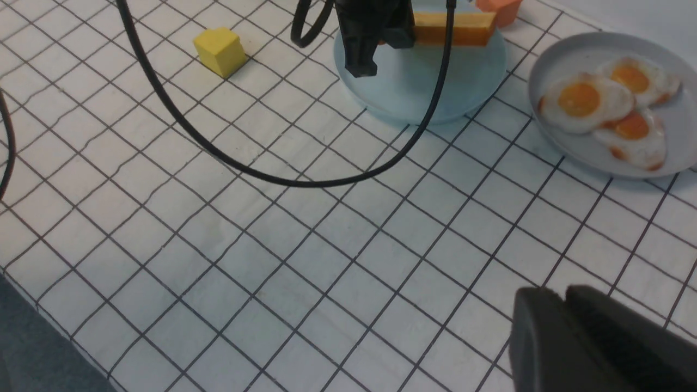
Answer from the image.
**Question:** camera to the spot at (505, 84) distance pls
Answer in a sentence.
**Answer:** Along the camera's viewing axis, the spot at (505, 84) is 54.1 centimeters out.

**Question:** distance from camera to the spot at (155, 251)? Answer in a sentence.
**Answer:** Seen from the camera, the spot at (155, 251) lies at a depth of 45.0 centimeters.

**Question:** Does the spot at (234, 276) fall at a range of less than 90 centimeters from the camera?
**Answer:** Yes

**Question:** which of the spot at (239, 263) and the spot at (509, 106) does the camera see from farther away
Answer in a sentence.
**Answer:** From the camera's viewpoint, the farther of the spot at (239, 263) and the spot at (509, 106) is the spot at (509, 106).

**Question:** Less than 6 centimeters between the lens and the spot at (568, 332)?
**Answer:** No

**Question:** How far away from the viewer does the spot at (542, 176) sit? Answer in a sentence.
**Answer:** The camera is separated from the spot at (542, 176) by 48.5 centimeters.

